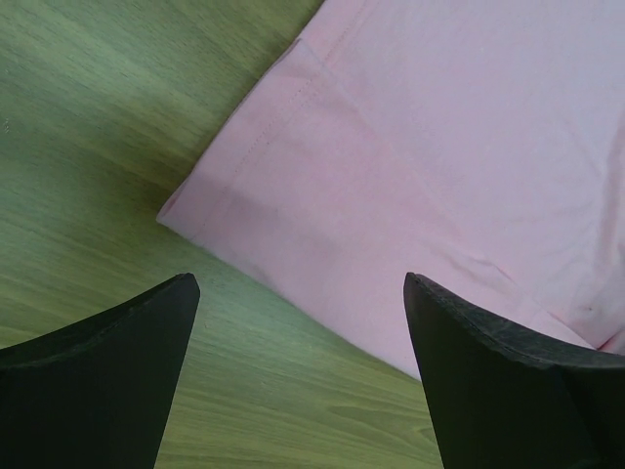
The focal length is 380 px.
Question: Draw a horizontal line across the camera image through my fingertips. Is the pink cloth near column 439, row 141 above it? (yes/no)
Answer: yes

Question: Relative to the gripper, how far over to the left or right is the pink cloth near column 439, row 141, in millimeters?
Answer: 84 mm right

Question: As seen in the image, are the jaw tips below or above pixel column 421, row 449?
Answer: above

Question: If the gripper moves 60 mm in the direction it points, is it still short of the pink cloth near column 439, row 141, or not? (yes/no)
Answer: yes

